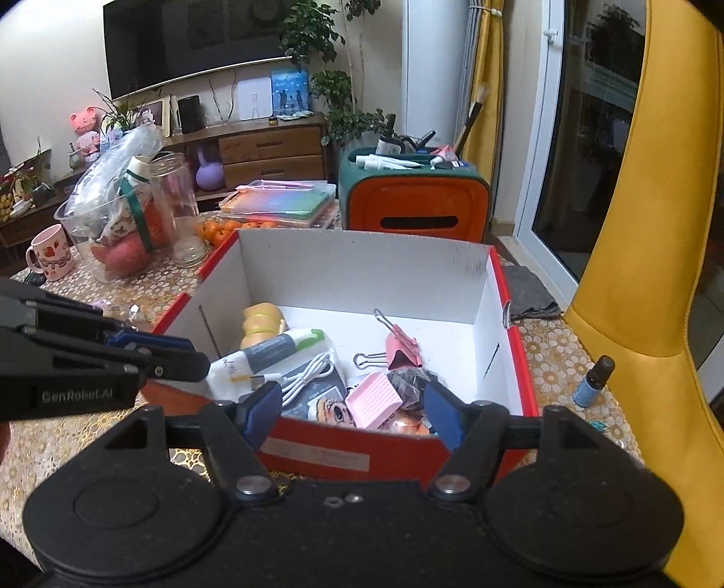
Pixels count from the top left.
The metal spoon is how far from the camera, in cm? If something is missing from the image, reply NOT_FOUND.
NOT_FOUND

Is the small dark dropper bottle in excess of 11 cm from the lens? Return a boolean. If something is missing from the image, reply NOT_FOUND.
True

For this image, determine the depth of the green-and-orange organiser. Answer in cm. If something is missing from the image, reply NOT_FOUND.
Roughly 38.3 cm

